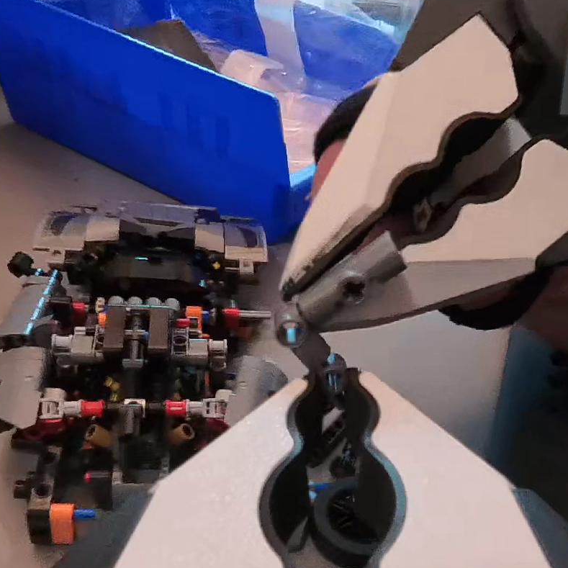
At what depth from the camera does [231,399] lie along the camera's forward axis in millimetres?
245

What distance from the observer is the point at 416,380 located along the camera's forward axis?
0.339 meters

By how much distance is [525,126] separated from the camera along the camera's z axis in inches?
7.72

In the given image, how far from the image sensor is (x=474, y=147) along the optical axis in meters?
0.179

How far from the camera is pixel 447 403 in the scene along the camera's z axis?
325mm

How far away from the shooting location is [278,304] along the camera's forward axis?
1.275 feet

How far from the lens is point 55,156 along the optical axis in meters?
0.519

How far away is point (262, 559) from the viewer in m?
0.075
